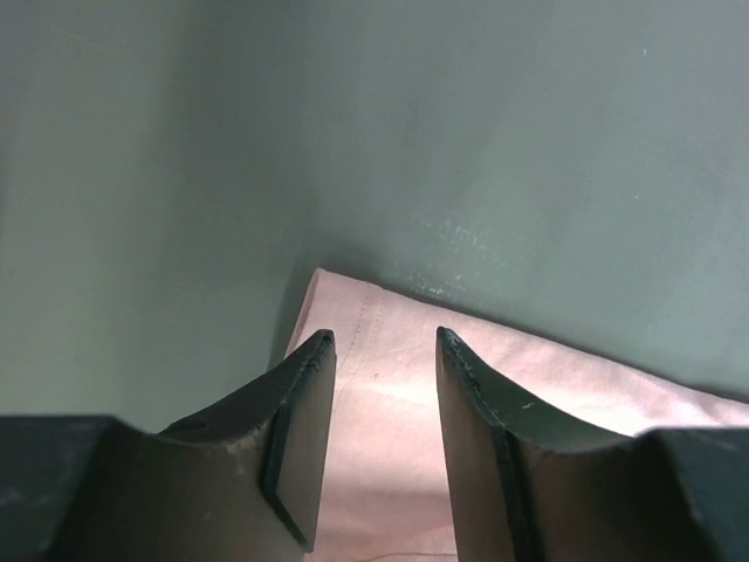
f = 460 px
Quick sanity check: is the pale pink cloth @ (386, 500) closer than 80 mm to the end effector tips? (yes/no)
no
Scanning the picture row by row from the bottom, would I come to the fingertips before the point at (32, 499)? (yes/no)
no
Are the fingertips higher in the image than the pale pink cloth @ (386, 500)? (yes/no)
yes
